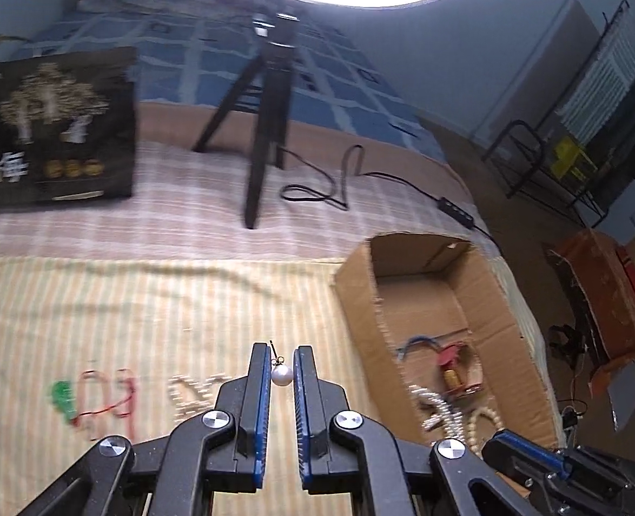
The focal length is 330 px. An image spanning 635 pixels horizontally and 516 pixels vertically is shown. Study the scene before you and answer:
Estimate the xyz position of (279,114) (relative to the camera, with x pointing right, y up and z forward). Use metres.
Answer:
(-0.032, 0.131, 0.284)

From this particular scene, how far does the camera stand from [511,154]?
82.24 inches

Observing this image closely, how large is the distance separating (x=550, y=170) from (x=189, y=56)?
6.825 feet

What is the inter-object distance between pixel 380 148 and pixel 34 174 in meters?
0.494

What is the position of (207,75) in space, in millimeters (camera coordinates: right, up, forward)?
(-191, 339, 525)

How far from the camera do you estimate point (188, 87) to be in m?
0.474

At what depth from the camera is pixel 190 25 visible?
680mm

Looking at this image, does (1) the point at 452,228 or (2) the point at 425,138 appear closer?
(1) the point at 452,228

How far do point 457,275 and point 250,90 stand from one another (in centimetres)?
45.6

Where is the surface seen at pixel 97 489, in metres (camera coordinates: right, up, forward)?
(-0.044, -0.048, 0.045)

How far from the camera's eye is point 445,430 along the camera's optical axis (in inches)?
10.16

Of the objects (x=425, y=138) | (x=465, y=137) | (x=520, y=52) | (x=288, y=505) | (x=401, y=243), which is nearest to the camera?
(x=288, y=505)

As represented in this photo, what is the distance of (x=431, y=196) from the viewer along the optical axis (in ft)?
1.673

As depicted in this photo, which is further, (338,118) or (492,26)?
(492,26)

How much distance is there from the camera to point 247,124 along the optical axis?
0.433m

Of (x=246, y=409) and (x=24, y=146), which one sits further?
(x=24, y=146)

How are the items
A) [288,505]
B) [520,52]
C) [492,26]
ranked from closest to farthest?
[288,505]
[492,26]
[520,52]

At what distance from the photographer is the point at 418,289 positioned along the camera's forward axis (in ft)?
1.163

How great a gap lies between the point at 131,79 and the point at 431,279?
1.192 feet

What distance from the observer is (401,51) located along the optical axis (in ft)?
4.782

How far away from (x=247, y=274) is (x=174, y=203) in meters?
0.108

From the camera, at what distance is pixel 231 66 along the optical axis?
583 millimetres

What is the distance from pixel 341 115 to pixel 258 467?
2.060ft
